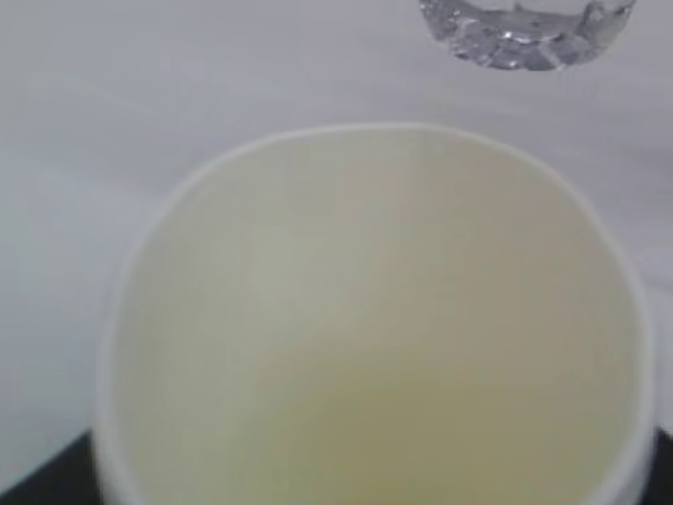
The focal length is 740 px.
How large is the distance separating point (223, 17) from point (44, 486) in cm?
34.5

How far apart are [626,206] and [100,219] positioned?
0.184 meters

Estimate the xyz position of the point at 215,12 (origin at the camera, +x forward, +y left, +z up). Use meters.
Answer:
(0.391, 0.064, 0.127)

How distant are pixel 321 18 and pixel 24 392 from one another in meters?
0.270

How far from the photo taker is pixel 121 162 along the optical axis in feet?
0.903

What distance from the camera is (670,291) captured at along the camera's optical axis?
0.760 ft

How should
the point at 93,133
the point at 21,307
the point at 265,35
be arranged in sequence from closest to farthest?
the point at 21,307, the point at 93,133, the point at 265,35

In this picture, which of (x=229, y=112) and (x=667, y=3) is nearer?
(x=229, y=112)

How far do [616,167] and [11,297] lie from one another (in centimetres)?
21.9

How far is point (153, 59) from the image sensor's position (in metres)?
0.342

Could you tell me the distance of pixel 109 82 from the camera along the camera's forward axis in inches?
12.74

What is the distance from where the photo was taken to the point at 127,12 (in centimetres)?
38.2

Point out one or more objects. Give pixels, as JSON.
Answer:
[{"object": "cup", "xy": [374, 362]}]

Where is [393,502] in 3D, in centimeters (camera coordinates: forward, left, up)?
(15.1, -1.1, -5.0)

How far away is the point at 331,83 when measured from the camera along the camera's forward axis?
341 mm

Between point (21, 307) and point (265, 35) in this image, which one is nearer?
point (21, 307)

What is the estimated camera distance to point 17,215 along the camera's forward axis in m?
0.248

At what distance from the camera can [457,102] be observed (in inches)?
12.91
